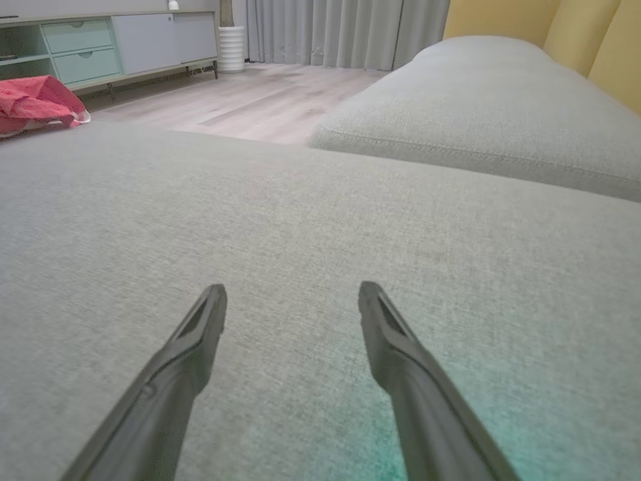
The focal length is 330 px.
Does point (85, 309) sit beyond the 210 millimeters mark from the camera? Reply YES or NO.

NO.

I'd like to know how much farther point (342, 71) is than point (627, 373) from where the camera is. Reply in plain English.

Roughly 3215 millimeters farther from the camera.

Of point (439, 190) and point (438, 57), which has the smaller depth? Reply in plain English.

The closer one is point (439, 190).

Give me the range from the camera to point (292, 439). Reply in plain English.

Point (292, 439) sits about 95 millimeters away.

Along the viewing direction, how far away is point (218, 144)? Reply in plain English.

Depth: 323 millimeters.

How far are point (342, 71) and point (438, 57) from each other? Reply in plain English.

Approximately 2423 millimeters.

If you stretched a string from point (85, 309) straight to point (439, 190), how long would it be? Reply in plain English.

Just about 228 millimeters.

